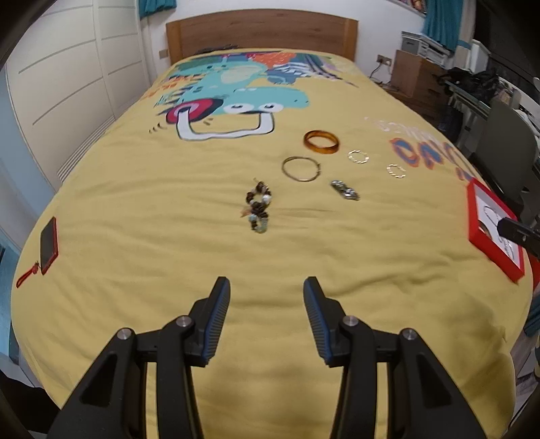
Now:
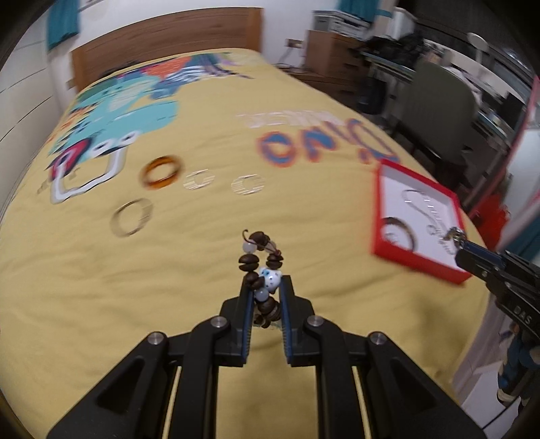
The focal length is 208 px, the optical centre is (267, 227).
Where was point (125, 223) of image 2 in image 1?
[294, 171]
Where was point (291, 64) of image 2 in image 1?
[381, 80]
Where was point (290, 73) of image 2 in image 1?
[384, 89]
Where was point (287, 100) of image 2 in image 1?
[396, 115]
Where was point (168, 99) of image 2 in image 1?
[290, 86]
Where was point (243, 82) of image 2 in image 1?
[353, 89]
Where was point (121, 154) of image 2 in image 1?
[269, 118]
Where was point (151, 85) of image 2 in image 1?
[261, 70]
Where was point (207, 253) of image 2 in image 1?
[378, 209]
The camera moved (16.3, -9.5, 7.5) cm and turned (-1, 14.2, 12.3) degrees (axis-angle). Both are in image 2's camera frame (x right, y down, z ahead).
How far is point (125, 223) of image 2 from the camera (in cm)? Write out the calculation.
In image 1: (294, 171)
Lens distortion: too large to triangulate
Depth by eye ≈ 26.8 cm
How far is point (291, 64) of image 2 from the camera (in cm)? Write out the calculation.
In image 1: (381, 80)
Lens distortion: too large to triangulate
Depth by eye ≈ 148.2 cm
